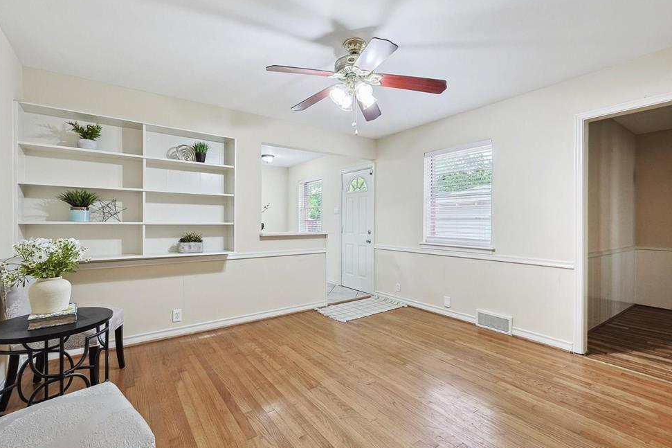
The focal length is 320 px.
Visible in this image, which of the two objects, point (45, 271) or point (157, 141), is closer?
point (45, 271)

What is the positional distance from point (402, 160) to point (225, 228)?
2.69m

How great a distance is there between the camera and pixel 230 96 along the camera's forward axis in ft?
11.3

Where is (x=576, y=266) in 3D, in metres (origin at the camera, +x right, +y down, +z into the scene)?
(2.25, 0.40, 3.01)

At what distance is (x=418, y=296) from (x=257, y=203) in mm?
2553

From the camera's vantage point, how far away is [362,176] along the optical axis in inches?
220

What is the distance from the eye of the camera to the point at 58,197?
9.52 feet

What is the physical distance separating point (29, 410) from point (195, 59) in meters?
2.52

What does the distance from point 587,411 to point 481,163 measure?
265 centimetres

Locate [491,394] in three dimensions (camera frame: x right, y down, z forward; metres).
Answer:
(1.11, 1.21, 2.28)

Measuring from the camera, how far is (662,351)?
121 inches

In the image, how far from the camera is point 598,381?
8.13ft

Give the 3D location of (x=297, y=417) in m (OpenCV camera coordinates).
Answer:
(-0.24, 1.21, 2.00)

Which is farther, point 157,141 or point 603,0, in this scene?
point 157,141

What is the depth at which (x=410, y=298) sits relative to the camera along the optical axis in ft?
15.3

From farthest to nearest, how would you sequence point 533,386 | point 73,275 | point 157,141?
point 157,141 > point 73,275 > point 533,386

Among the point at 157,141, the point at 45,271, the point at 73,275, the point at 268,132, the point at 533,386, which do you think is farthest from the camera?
the point at 268,132

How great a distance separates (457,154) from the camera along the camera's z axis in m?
4.13

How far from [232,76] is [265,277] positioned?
2.31 metres

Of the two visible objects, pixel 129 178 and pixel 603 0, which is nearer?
pixel 603 0

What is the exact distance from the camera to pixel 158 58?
265 cm

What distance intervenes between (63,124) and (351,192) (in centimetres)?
401

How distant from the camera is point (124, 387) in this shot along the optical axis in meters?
2.33
